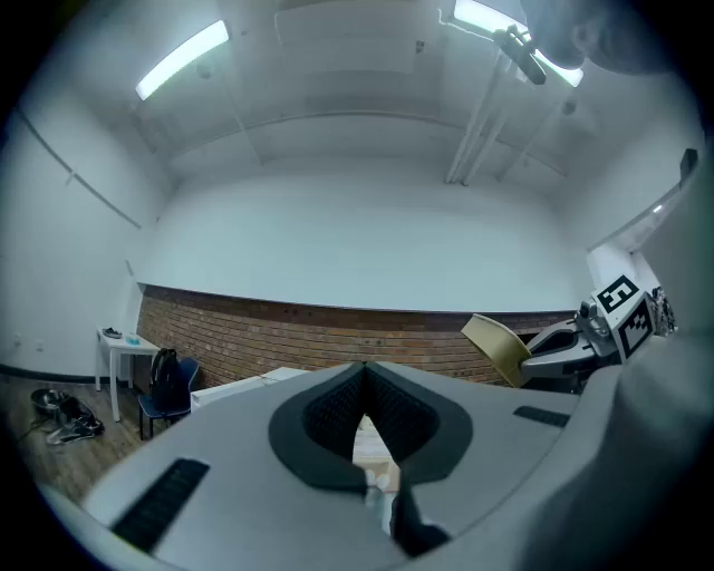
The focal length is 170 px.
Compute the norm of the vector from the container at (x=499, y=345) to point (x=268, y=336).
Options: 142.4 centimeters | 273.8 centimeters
142.4 centimeters
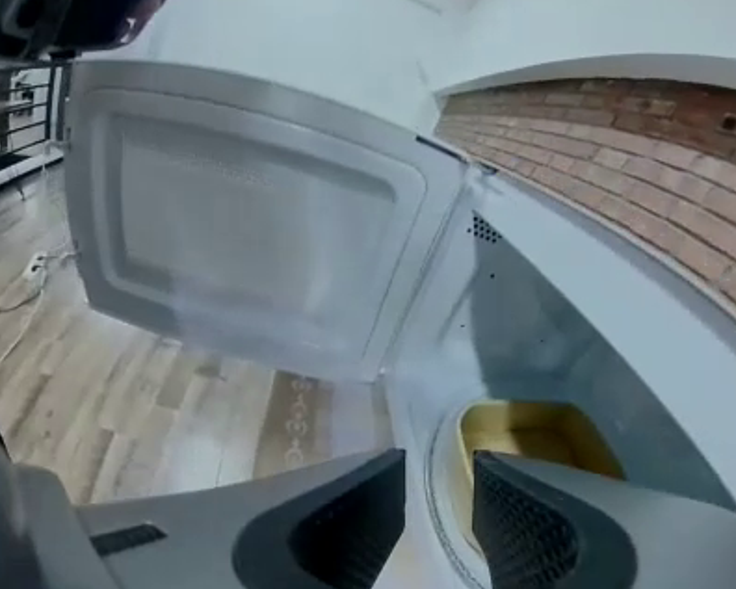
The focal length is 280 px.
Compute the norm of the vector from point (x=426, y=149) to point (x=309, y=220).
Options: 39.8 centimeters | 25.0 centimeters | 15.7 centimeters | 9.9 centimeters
9.9 centimeters
